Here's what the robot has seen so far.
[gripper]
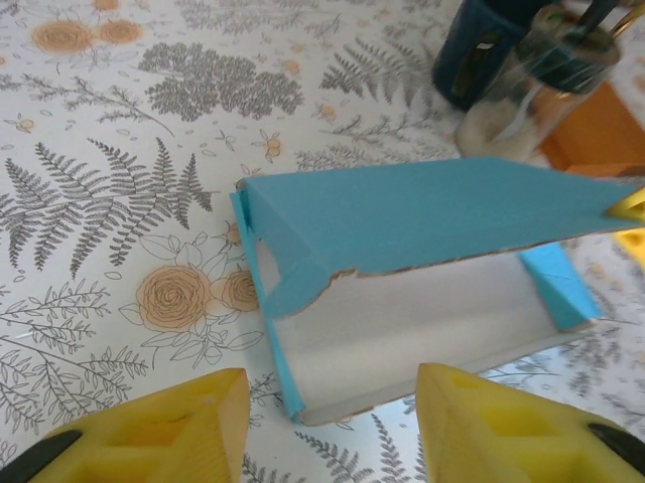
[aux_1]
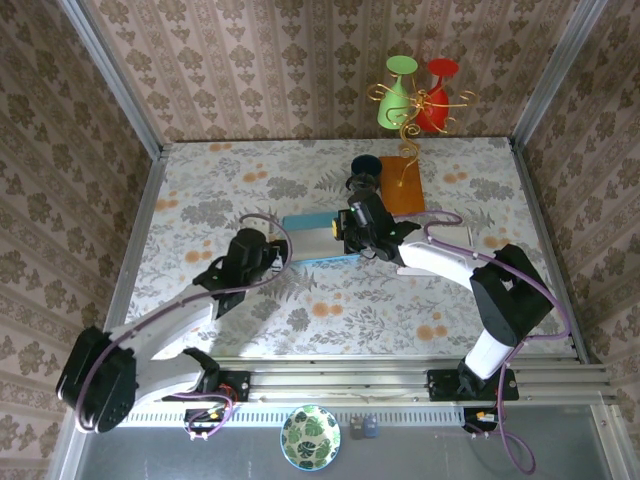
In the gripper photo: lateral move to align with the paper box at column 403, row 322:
right 4.7cm
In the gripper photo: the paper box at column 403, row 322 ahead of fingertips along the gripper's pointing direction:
13.2cm
